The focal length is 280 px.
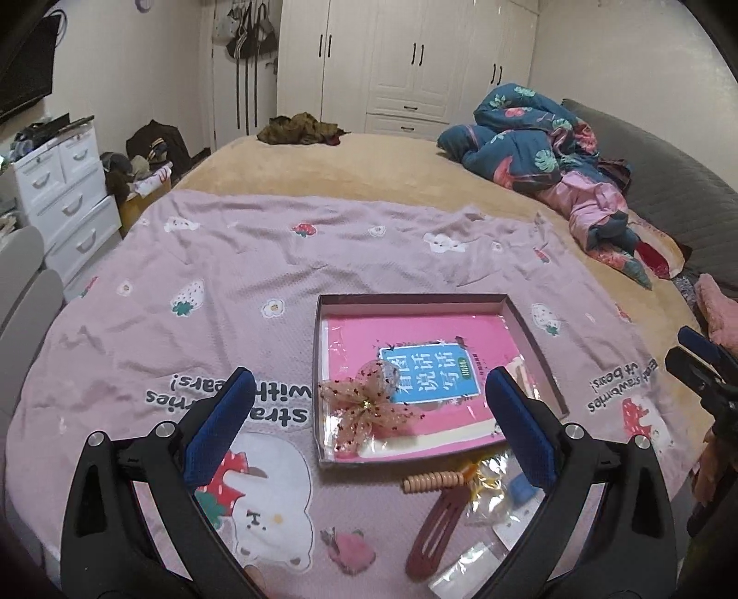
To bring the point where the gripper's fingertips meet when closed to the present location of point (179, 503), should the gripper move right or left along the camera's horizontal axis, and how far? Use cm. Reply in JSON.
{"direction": "left", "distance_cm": 4.1}

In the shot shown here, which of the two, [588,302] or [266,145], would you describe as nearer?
[588,302]

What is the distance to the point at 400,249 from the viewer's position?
1.744ft

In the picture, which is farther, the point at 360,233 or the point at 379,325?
the point at 360,233

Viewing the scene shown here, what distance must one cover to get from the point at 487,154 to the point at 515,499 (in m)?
1.21

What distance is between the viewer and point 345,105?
6.866 feet

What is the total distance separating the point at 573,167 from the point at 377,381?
113.0cm

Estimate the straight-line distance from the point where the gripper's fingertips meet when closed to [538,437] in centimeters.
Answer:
8.3

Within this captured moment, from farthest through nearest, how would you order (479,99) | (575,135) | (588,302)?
(479,99) > (575,135) > (588,302)

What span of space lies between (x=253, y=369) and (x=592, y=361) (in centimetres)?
52.9

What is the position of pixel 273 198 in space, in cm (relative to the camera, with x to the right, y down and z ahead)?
(-22.6, -22.8, 62.6)

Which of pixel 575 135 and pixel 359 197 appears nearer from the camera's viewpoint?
pixel 359 197

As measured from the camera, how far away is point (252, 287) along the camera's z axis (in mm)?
412

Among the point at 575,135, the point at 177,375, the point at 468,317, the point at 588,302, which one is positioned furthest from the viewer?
the point at 575,135

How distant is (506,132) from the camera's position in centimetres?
101.0

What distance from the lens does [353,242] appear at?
1.754 ft

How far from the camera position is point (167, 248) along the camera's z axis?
45.9cm

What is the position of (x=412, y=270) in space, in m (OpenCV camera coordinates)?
(0.076, -0.040, 0.484)

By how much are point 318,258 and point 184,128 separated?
2.82 metres

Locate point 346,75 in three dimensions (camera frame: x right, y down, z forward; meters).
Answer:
(-0.187, -1.869, 1.897)

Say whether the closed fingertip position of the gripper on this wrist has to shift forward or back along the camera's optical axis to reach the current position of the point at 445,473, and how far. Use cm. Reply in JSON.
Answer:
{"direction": "forward", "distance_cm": 11.1}

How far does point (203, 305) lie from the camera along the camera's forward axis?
1.219 feet

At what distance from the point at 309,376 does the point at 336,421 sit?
69 mm

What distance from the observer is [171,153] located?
1485mm

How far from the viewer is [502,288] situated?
0.48m

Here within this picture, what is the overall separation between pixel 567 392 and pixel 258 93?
3.37 m

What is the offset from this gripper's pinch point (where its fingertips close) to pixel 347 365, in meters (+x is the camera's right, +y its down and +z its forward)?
(-0.026, 0.055, 0.217)
